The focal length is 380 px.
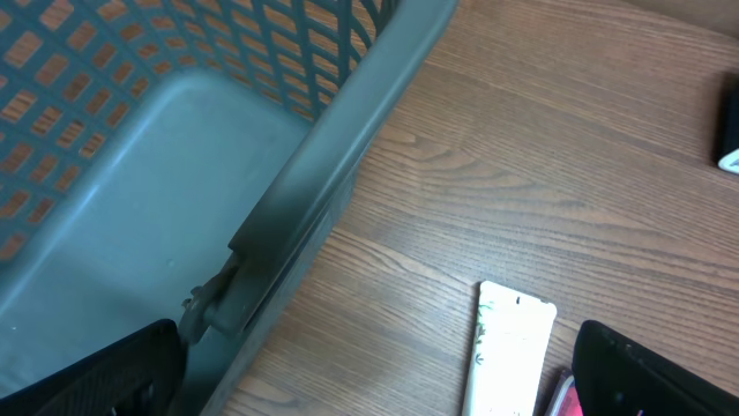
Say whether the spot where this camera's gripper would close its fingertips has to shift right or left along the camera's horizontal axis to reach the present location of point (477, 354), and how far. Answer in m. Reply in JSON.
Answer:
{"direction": "right", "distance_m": 0.098}

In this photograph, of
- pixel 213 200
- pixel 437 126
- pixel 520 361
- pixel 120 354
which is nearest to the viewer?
pixel 120 354

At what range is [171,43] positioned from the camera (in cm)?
34.4

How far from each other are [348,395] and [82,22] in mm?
381

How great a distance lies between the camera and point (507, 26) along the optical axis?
1.417 feet

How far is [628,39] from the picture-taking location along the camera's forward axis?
42.7cm

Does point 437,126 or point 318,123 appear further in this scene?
point 437,126

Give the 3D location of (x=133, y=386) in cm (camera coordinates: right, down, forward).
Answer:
(-4.6, 3.4, 7.1)

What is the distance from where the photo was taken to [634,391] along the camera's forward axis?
0.222 ft

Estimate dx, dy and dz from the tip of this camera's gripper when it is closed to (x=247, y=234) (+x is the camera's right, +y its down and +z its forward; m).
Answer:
(-0.031, -0.027, 0.001)

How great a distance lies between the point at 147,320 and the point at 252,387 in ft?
0.377

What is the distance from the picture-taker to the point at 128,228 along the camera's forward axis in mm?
360

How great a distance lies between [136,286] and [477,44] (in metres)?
0.436

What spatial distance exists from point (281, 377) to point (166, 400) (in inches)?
11.52

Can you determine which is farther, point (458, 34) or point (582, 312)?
point (458, 34)

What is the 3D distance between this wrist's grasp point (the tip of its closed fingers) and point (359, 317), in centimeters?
27.5

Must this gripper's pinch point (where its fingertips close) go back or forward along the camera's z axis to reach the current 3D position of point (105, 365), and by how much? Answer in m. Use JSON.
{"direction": "back", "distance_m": 0.029}

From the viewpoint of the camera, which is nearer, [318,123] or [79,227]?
[318,123]

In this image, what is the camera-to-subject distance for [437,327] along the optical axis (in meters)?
0.358

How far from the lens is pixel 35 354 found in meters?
0.336

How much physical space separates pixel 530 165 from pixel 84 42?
41.9 cm

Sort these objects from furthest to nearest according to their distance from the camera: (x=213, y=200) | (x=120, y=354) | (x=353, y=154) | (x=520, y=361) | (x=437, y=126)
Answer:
(x=437, y=126)
(x=213, y=200)
(x=520, y=361)
(x=353, y=154)
(x=120, y=354)

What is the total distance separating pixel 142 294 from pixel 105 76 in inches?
7.75

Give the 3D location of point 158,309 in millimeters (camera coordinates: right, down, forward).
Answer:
(-197, 93, 345)

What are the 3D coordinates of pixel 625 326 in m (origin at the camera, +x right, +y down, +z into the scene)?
(0.245, 0.113, 0.358)

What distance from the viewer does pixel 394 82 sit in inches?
4.19

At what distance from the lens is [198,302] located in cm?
9.0
